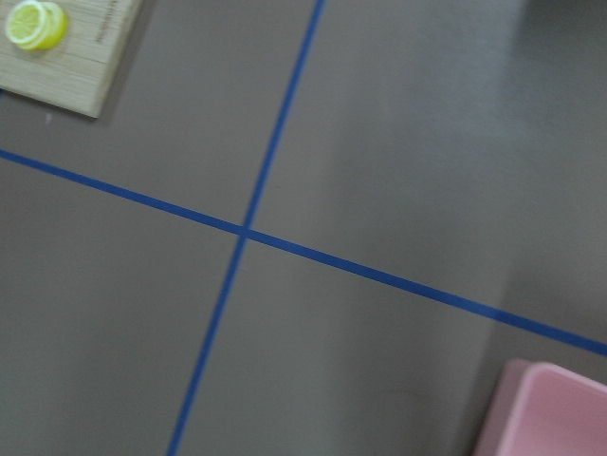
Between the spot at (544, 125) and the spot at (67, 294), the lens is nearest to the spot at (544, 125).
The spot at (222, 173) lies at roughly 483 millimeters from the camera.
Measured from the camera, the spot at (400, 408) is 407 millimeters away.
The vector from the spot at (477, 25) to the spot at (400, 408) has a length of 379 millimeters.
